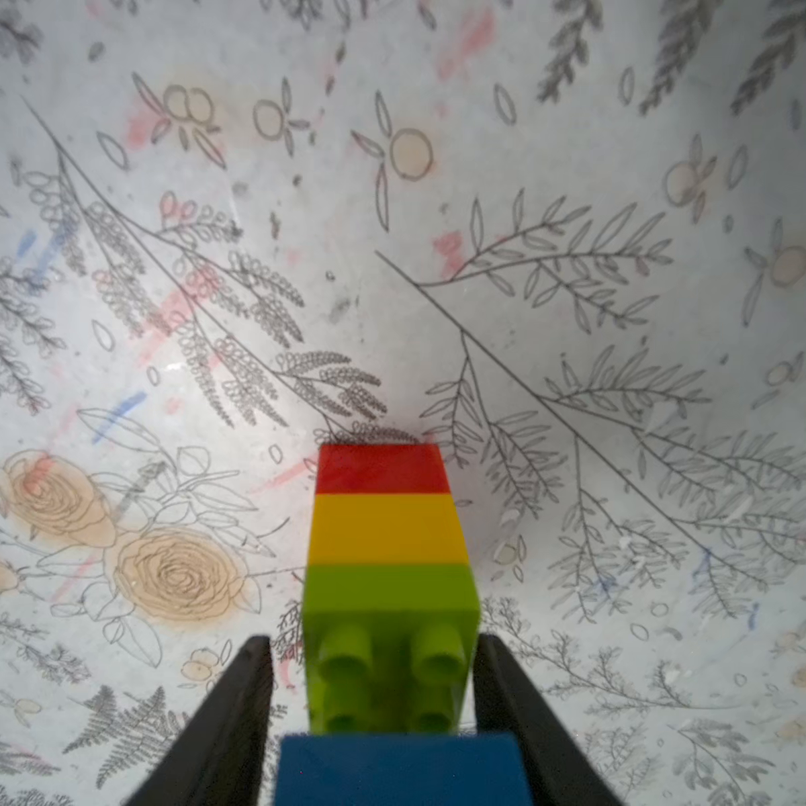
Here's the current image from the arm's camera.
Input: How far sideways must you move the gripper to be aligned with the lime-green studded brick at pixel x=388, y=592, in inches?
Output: 0.1 in right
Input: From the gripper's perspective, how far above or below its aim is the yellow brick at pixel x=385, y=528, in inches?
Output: 0.9 in up
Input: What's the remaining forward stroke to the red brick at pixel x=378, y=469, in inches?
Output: 1.1 in
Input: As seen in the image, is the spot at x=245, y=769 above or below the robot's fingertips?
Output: below
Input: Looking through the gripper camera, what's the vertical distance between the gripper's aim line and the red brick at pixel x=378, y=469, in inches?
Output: 1.0 in up
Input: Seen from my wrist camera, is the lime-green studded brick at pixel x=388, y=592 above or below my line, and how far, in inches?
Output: 0.9 in up
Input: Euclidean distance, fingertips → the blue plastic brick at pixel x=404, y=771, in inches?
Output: 1.6 in
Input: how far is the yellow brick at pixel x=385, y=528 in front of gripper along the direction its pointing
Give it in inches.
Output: 0.4 in
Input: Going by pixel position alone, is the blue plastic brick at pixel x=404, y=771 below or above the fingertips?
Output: below
